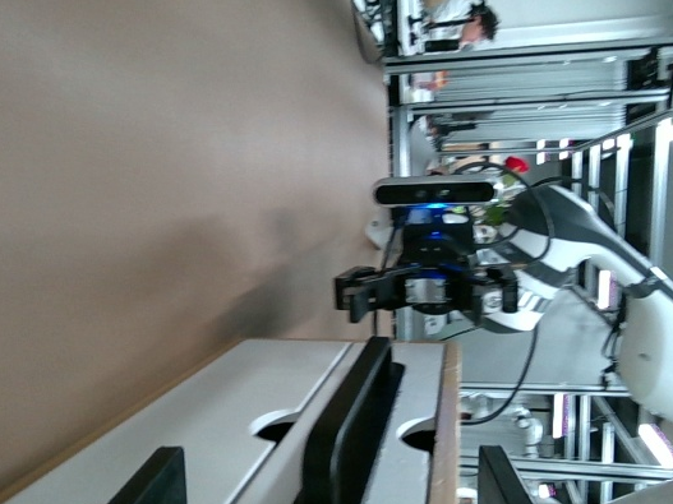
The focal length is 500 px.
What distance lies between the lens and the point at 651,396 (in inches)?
24.99

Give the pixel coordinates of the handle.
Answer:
[346, 437]

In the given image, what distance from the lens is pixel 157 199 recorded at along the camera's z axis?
0.369m

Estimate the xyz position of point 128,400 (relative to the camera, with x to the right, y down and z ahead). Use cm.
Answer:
(-13.9, 10.0, 33.5)

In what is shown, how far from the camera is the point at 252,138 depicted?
53.3 centimetres

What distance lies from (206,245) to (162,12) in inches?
7.19

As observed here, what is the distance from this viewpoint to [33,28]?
0.266 meters

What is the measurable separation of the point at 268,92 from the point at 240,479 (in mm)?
452

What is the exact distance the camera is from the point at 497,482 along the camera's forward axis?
12.2cm

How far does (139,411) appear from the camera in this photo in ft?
1.062

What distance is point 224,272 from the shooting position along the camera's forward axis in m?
0.468

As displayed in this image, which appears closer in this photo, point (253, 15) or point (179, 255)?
point (179, 255)

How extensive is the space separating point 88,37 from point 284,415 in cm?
25.4

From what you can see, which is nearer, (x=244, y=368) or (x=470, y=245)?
(x=244, y=368)

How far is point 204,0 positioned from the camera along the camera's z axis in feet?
1.435

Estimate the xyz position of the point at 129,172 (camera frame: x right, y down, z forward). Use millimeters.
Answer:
(-138, -53, 339)

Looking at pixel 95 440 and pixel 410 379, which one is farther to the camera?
pixel 410 379

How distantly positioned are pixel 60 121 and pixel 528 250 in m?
0.530
